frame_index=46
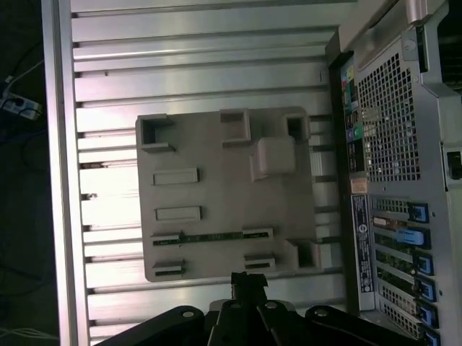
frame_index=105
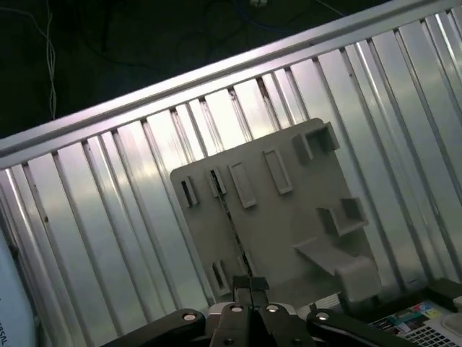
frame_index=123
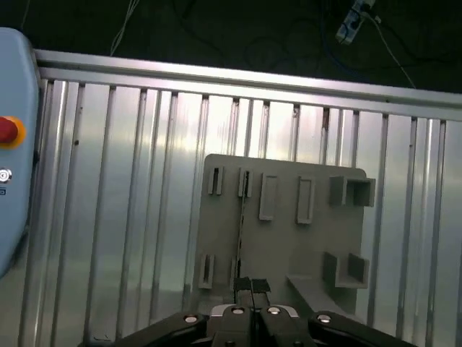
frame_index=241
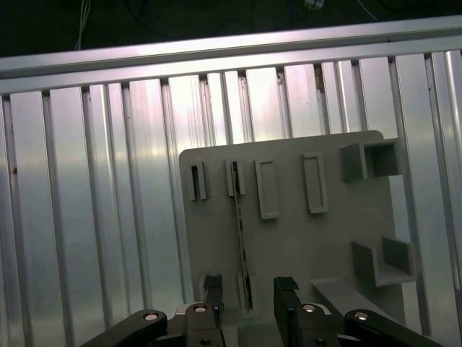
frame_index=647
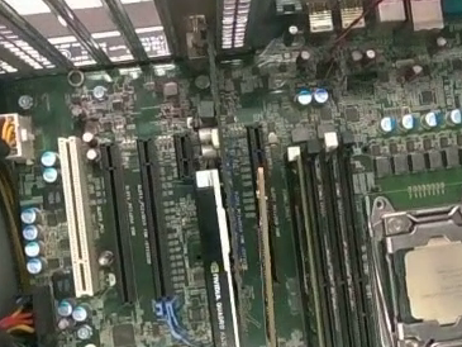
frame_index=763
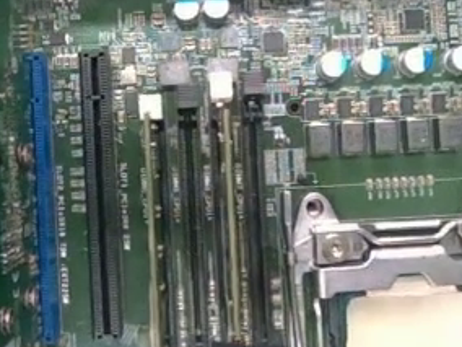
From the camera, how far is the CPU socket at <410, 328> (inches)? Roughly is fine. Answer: 8 inches.
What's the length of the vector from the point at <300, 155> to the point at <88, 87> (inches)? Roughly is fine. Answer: 3 inches.
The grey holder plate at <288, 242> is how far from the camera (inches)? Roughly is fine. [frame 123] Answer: 14 inches.
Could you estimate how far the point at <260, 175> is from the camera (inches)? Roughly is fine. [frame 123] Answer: 14 inches.
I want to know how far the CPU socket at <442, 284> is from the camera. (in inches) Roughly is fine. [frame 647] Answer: 11 inches.
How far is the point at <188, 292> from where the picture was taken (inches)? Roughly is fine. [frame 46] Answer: 14 inches.
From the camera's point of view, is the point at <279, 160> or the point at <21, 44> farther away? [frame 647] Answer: The point at <279, 160>.
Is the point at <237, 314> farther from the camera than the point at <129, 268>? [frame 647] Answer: No.
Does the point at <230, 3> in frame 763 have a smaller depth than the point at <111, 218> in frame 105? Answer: Yes.
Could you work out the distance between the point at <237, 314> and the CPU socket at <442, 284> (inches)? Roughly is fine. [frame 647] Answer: 5 inches.
